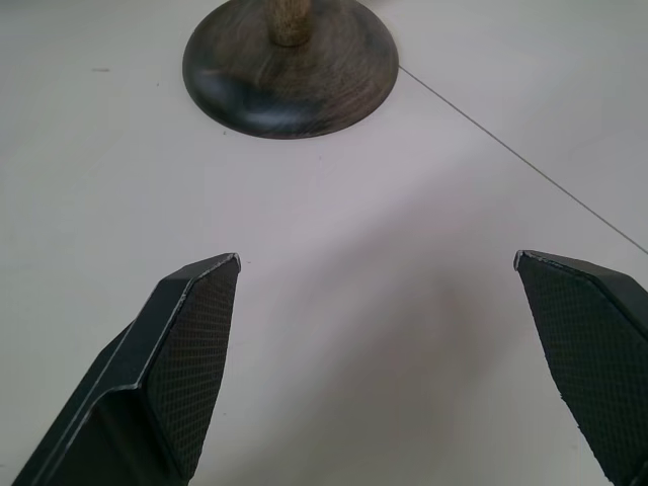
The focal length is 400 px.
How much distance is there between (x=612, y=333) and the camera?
6.9cm

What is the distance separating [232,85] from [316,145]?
0.056m

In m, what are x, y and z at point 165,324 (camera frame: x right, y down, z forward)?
(-0.025, 0.014, 0.066)

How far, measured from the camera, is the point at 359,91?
0.226 meters

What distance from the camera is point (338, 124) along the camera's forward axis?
8.72 inches

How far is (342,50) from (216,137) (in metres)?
0.089

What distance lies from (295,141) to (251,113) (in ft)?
0.091

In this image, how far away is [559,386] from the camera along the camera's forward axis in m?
0.085

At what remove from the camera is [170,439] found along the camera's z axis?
63mm

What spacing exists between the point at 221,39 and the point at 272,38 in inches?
1.26

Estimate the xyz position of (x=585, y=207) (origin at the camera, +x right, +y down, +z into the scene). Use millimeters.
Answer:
(145, -19, 215)

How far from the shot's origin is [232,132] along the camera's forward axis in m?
0.225

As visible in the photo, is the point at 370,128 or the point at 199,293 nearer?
the point at 199,293

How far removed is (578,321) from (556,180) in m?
0.172

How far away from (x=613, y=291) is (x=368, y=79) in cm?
19.0

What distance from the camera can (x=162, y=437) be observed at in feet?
0.203

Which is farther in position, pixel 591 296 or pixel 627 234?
pixel 627 234

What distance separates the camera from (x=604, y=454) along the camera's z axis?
7.0 cm

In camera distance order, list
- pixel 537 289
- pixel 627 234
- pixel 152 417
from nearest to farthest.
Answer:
pixel 152 417 → pixel 537 289 → pixel 627 234

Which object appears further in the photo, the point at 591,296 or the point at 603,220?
the point at 603,220

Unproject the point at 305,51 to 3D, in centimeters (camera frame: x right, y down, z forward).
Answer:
(-0.8, -10.8, 22.5)

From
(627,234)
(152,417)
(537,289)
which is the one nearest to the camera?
(152,417)

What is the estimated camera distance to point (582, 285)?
7.6cm
